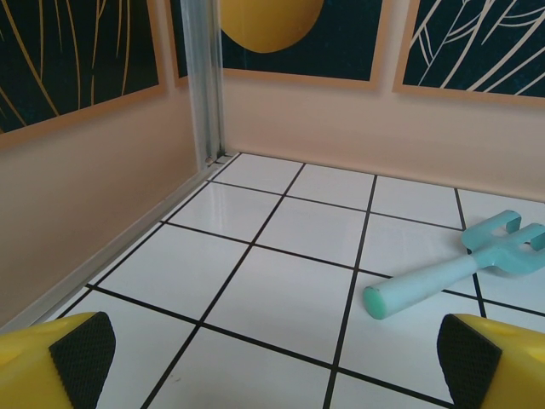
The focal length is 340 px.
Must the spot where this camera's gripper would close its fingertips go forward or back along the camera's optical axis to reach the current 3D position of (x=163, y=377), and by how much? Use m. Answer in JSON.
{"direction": "forward", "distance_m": 0.117}

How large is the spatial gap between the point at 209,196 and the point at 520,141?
1.272 ft

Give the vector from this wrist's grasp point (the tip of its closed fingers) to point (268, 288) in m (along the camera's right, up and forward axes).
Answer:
(-0.003, -0.033, 0.184)

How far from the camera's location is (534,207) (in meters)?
0.39

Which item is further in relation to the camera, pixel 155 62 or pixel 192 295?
pixel 155 62

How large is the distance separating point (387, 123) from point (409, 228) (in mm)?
173

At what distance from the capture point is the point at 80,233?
1.138 feet

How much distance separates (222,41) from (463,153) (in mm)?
368

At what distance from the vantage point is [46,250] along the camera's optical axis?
1.027 feet

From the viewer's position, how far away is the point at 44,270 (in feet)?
1.03

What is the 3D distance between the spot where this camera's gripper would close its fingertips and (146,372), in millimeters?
161

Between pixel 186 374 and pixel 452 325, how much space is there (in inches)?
6.99

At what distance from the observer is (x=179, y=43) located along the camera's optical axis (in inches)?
17.77

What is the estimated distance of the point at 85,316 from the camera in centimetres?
8.5

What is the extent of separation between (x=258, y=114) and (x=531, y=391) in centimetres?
49.5

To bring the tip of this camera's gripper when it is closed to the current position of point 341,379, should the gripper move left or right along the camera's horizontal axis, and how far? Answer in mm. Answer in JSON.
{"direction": "right", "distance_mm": 43}

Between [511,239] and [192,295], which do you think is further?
[511,239]

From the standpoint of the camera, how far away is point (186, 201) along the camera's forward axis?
39.4 centimetres

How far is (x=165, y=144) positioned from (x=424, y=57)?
350 millimetres

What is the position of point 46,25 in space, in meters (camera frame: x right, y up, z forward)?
(-0.191, 0.154, 0.283)

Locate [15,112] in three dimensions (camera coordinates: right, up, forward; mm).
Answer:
(-208, 76, 271)

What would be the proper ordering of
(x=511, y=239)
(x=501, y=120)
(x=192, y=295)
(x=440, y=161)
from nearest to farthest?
1. (x=192, y=295)
2. (x=511, y=239)
3. (x=501, y=120)
4. (x=440, y=161)

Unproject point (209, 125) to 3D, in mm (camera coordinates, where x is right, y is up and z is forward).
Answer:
(-96, 128, 532)

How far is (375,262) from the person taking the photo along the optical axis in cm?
30.6

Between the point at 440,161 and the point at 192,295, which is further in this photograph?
the point at 440,161

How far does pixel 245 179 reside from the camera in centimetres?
44.2

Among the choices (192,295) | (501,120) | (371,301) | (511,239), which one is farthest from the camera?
(501,120)
